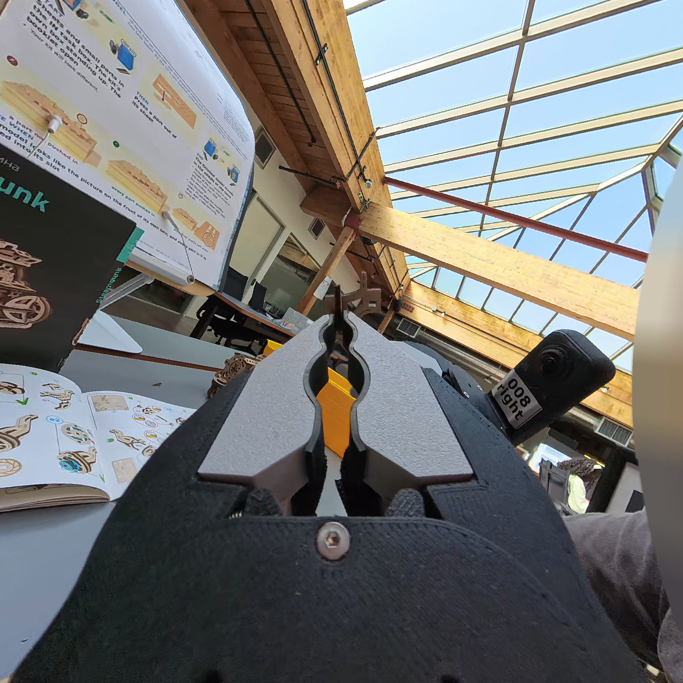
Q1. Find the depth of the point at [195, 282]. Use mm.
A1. about 450 mm

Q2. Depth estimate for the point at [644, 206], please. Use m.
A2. about 4.909 m

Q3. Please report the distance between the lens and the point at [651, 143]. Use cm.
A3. about 443.2 cm

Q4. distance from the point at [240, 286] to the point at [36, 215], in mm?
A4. about 3264 mm

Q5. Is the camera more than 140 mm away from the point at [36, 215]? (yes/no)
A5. yes

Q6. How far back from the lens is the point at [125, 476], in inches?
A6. about 8.5 in

